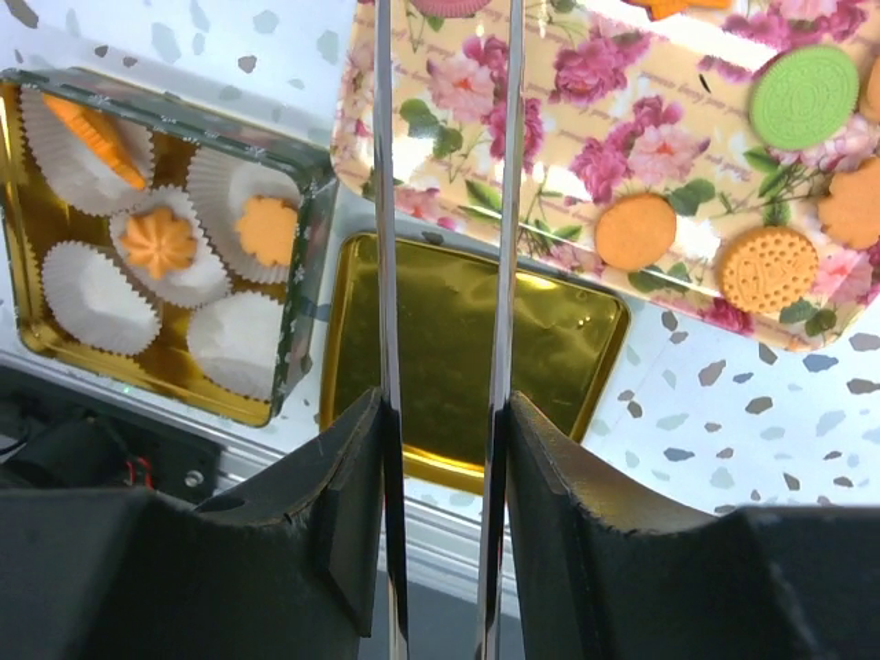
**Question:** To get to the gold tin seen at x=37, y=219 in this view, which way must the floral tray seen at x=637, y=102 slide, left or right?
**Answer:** left

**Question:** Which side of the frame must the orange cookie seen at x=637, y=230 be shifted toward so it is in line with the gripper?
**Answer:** left

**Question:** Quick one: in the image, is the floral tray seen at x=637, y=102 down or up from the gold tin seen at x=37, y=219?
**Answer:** up

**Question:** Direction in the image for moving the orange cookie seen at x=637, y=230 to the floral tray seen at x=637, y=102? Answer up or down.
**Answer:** up

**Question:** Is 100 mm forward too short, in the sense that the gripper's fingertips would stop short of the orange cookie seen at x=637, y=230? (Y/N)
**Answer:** Y.

